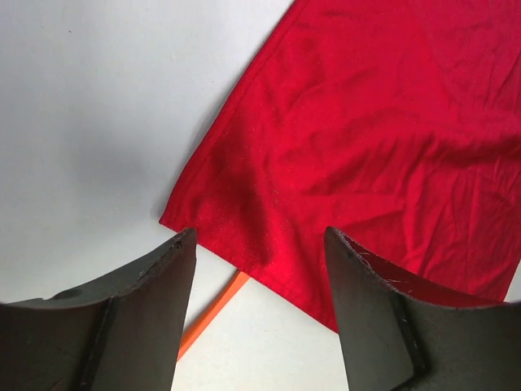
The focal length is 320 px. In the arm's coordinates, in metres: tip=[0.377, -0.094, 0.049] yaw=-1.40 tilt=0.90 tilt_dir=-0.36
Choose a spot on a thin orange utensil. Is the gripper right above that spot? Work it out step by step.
Thin orange utensil: at (213, 314)
Spot straight below the gripper: (222, 216)
Error right in the picture ≈ -0.007 m
Error up in the picture ≈ -0.059 m
Picture right, in the arm's axes = (cos(yaw), sin(yaw)) = (cos(-1.40), sin(-1.40)) = (0.170, -0.985)
Picture up, in the arm's axes = (-sin(yaw), cos(yaw)) = (0.985, 0.170)
Move = error right × picture right + error up × picture up = -0.007 × (0.170, -0.985) + (-0.059) × (0.985, 0.170) = (-0.059, -0.003) m
Target = tip + move = (0.377, -0.094) + (-0.059, -0.003) = (0.318, -0.097) m
Distance to move = √((-0.059)² + (-0.003)²) = 0.059 m
Lined up (within 0.02 m)? 0.059 ≥ 0.02, so no
